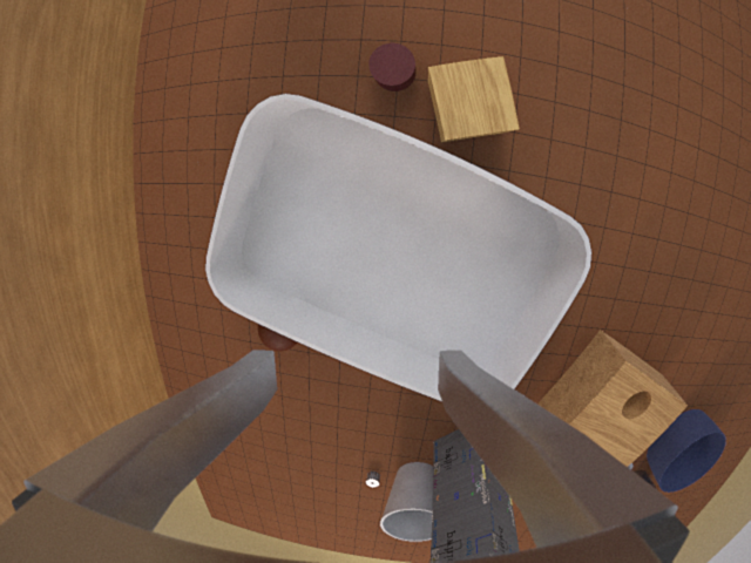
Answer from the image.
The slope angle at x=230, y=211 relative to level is 90°.
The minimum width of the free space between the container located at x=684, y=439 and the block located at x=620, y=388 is 9.5 cm.
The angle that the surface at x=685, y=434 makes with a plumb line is 1°.
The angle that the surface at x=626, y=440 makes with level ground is 0°.
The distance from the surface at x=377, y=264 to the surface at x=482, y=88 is 20.7 cm.
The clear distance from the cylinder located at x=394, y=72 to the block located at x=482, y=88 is 1.3 cm.
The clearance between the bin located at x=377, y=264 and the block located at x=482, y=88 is 0.9 cm.
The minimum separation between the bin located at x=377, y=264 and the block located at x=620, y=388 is 9.6 cm.
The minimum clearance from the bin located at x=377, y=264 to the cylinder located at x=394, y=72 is 3.8 cm.
